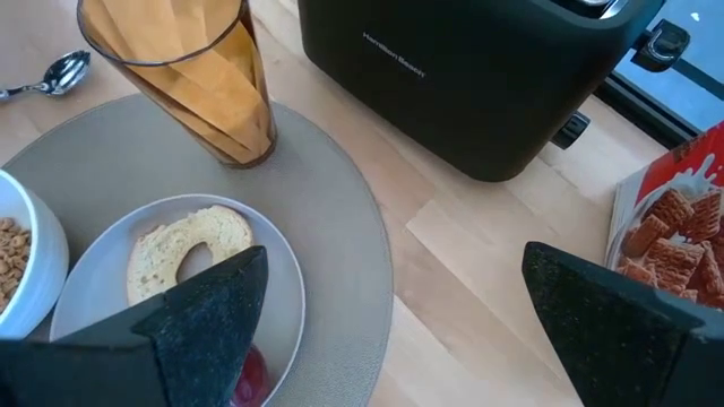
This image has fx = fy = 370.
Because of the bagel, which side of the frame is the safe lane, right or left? right
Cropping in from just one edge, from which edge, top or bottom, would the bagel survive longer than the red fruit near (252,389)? bottom
